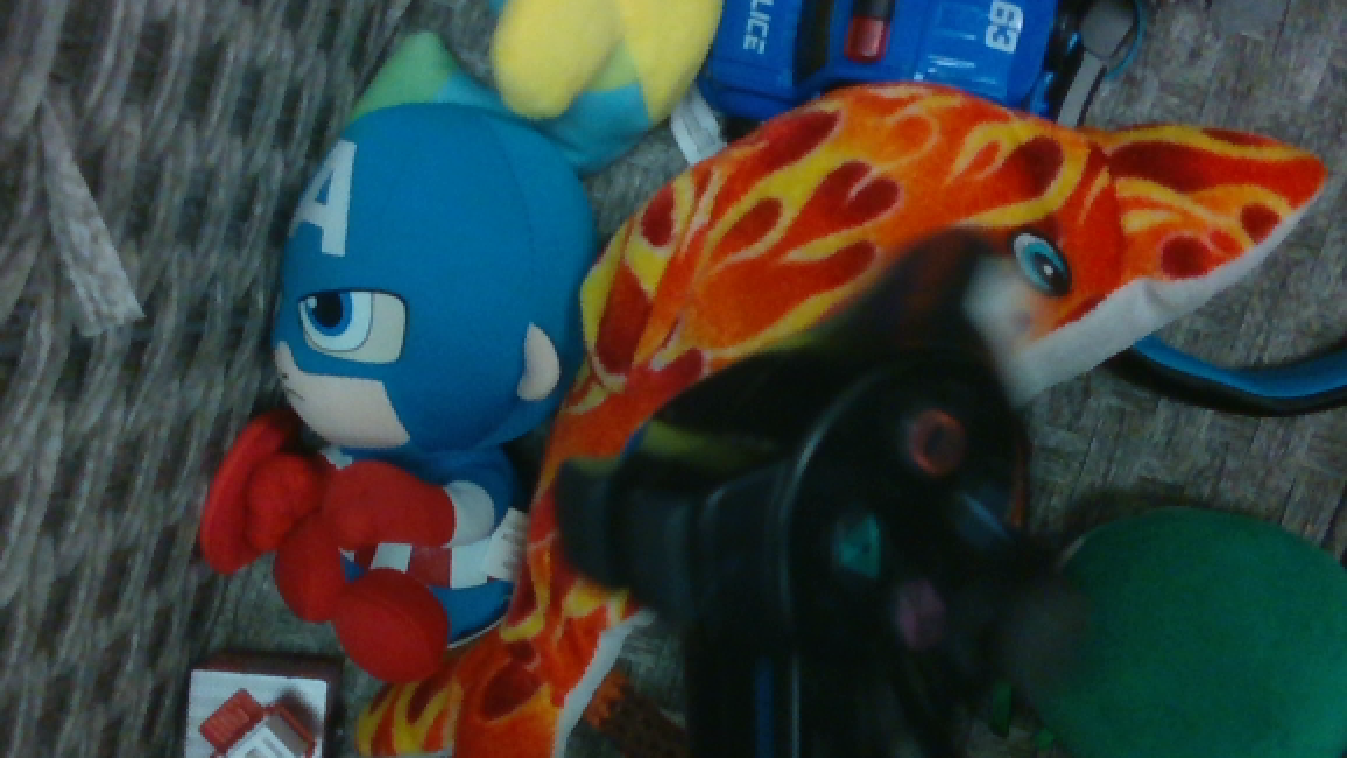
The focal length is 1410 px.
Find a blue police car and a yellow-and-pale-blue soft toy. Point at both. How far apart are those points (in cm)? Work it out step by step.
Blue police car: at (884, 5), depth ≈ 38.4 cm
Yellow-and-pale-blue soft toy: at (590, 15), depth ≈ 36.8 cm
Offset in the image plane ≈ 7.9 cm
Depth offset = 38.4 - 36.8 = 1.6 cm
Total distance = √(offset in the image plane² + depth offset²) = √(7.9² + 1.6²) = 8.1 cm
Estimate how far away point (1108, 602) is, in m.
0.399
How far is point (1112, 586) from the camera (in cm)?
40.0
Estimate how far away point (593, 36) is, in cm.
37.0
